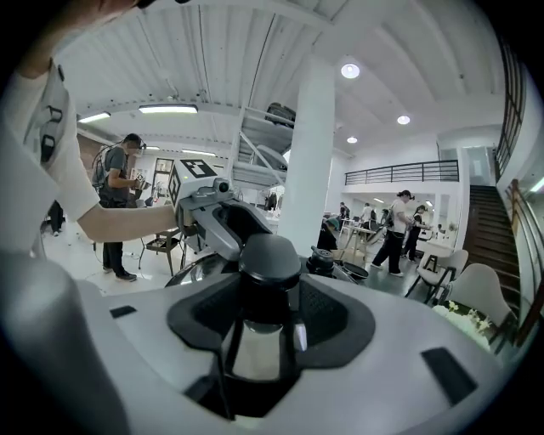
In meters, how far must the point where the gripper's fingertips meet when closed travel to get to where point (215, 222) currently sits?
0.093

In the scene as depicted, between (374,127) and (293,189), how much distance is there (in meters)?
6.511

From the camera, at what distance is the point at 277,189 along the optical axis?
6.510m

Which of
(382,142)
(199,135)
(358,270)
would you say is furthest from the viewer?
(382,142)

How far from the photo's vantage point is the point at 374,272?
1.932m

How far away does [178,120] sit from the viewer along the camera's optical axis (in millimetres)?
2442

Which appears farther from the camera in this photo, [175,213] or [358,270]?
[358,270]

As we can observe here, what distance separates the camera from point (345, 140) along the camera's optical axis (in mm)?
5760

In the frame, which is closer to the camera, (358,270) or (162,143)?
(358,270)

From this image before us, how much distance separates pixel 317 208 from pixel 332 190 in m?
6.406

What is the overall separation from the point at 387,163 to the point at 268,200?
5968mm

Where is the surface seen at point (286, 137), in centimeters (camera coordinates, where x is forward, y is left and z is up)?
(119.1, -15.2, 76.3)

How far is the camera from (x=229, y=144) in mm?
3913

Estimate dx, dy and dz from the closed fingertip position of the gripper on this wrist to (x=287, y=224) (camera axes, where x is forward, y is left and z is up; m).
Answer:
(0.770, -0.122, -0.032)

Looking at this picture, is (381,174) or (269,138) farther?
(381,174)

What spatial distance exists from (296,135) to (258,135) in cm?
50.5

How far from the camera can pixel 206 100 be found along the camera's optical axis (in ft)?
5.935

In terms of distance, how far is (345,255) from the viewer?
2041 mm

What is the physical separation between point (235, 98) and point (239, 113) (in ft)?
0.994

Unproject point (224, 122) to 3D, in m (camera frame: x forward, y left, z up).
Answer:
(2.645, 1.118, 2.171)

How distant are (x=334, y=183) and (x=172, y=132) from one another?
7.416 metres

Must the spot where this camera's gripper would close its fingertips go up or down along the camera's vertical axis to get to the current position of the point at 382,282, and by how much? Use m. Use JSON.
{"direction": "down", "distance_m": 1.104}

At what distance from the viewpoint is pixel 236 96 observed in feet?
5.687

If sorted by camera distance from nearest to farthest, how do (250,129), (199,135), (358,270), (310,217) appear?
(310,217)
(250,129)
(358,270)
(199,135)

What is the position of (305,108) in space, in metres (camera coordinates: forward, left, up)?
(0.809, -0.264, 0.798)

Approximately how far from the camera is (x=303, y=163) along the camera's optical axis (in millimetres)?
820

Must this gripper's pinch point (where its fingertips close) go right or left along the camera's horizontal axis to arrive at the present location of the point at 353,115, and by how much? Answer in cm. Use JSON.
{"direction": "right", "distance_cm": 325.1}
